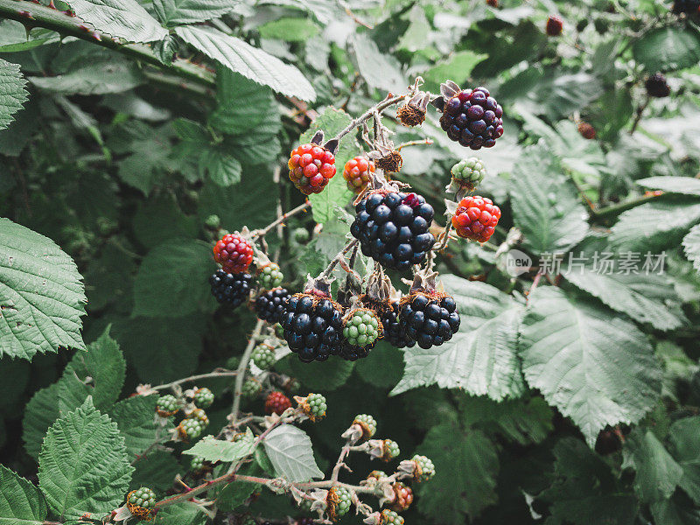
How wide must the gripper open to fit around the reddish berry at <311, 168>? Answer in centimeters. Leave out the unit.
1.3
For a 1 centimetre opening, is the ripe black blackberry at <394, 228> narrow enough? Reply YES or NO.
NO
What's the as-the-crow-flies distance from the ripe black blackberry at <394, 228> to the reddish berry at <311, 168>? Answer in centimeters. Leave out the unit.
3.0
